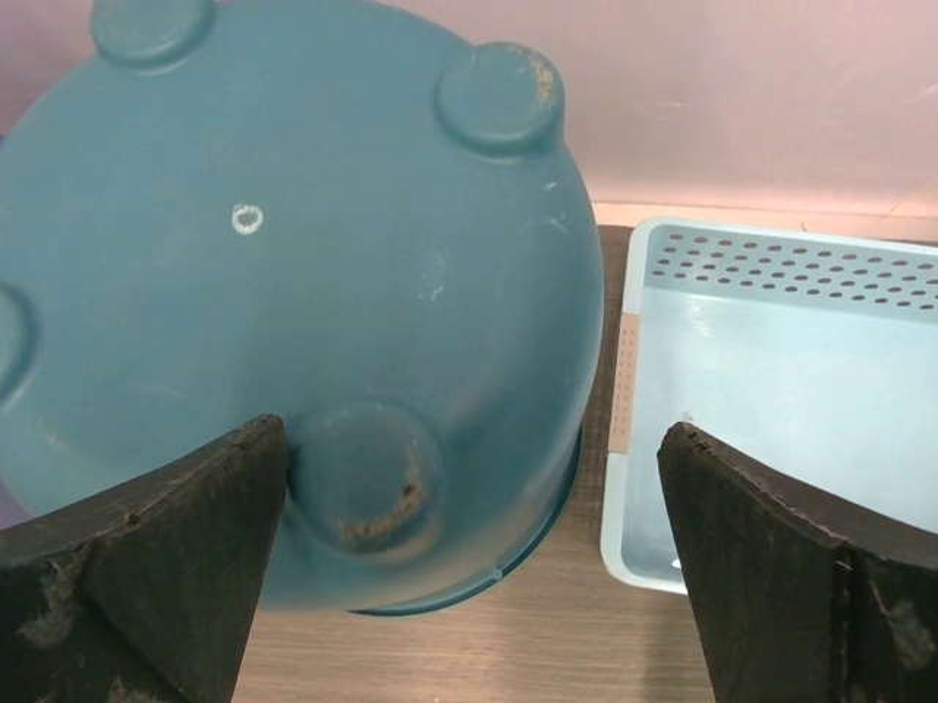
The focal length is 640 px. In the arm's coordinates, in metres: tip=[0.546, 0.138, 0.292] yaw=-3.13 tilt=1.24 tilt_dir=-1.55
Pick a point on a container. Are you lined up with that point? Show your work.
Container: pixel (279, 230)
Going straight down, the gripper lands at: (474, 451)
Error right in the picture ~ -0.051 m
Error up in the picture ~ 0.056 m
Picture right, in the arm's axes = (cos(yaw), sin(yaw)) = (cos(-3.13), sin(-3.13)) = (-1.000, -0.012)
Picture up, in the arm's axes = (-sin(yaw), cos(yaw)) = (0.012, -1.000)
Move = error right * picture right + error up * picture up = -0.051 * (-1.000, -0.012) + 0.056 * (0.012, -1.000) = (0.052, -0.055) m
Goal = tip + move = (0.546, 0.138) + (0.052, -0.055) = (0.598, 0.083) m
Distance to move = sqrt(0.052**2 + (-0.055)**2) = 0.076 m
Lined up (within 0.02 m)? 0.076 >= 0.02, so no
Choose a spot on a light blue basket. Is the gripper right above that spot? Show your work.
Light blue basket: pixel (896, 366)
Going straight down, the gripper lands at: (474, 451)
Error right in the picture ~ 0.278 m
Error up in the picture ~ 0.112 m
Picture right, in the arm's axes = (cos(yaw), sin(yaw)) = (cos(-3.13), sin(-3.13)) = (-1.000, -0.012)
Picture up, in the arm's axes = (-sin(yaw), cos(yaw)) = (0.012, -1.000)
Move = error right * picture right + error up * picture up = 0.278 * (-1.000, -0.012) + 0.112 * (0.012, -1.000) = (-0.277, -0.115) m
Goal = tip + move = (0.546, 0.138) + (-0.277, -0.115) = (0.269, 0.023) m
Distance to move = sqrt((-0.277)**2 + (-0.115)**2) = 0.300 m
Lined up (within 0.02 m)? 0.300 >= 0.02, so no
